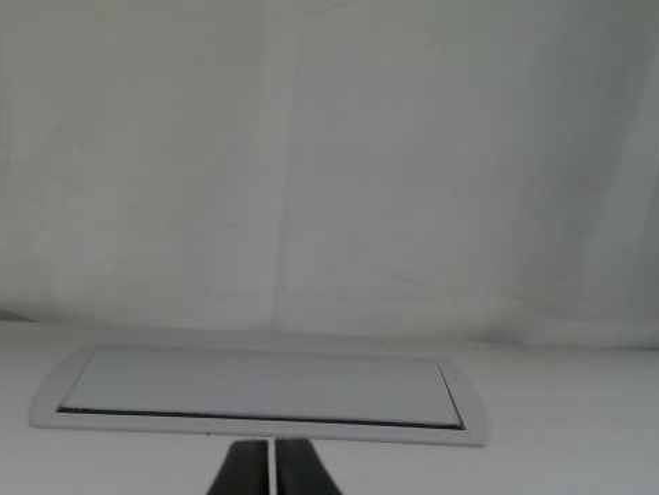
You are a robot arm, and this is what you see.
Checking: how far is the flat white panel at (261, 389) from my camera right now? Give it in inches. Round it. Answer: The depth of the flat white panel at (261, 389) is 19 inches.
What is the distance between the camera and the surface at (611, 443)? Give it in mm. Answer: The surface at (611, 443) has a depth from the camera of 464 millimetres.
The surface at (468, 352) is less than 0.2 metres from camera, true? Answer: no
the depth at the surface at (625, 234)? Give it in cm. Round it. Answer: Along the camera's viewing axis, the surface at (625, 234) is 56 centimetres out.
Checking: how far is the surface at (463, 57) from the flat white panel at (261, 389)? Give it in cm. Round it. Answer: Between the surface at (463, 57) and the flat white panel at (261, 389), the distance is 31 centimetres.
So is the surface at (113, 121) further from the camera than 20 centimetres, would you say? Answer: yes
